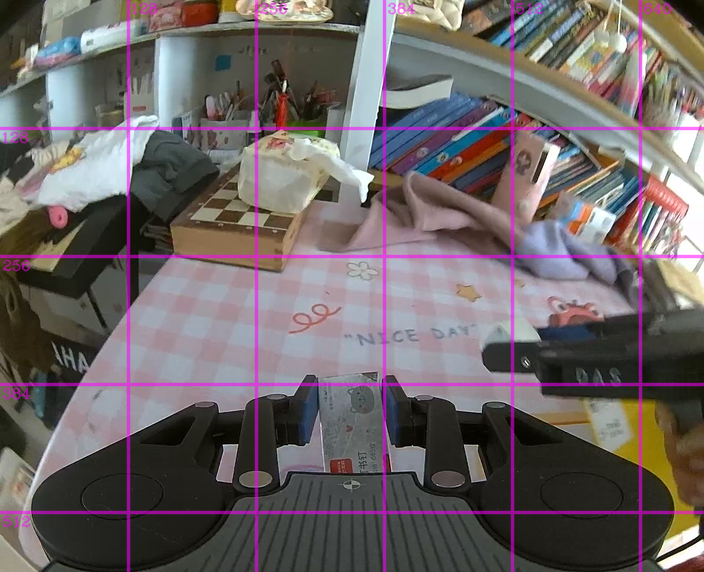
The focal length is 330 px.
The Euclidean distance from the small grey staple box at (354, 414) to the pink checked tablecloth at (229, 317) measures 238 mm.
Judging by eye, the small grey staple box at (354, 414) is 120 mm from the camera.
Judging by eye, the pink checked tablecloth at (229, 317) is 320 mm from the camera.
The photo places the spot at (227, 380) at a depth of 266 mm.
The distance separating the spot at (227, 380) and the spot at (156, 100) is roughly 596 mm.
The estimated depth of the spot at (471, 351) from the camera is 339 mm.
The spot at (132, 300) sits 570 mm from the camera.
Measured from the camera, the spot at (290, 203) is 378 mm away.
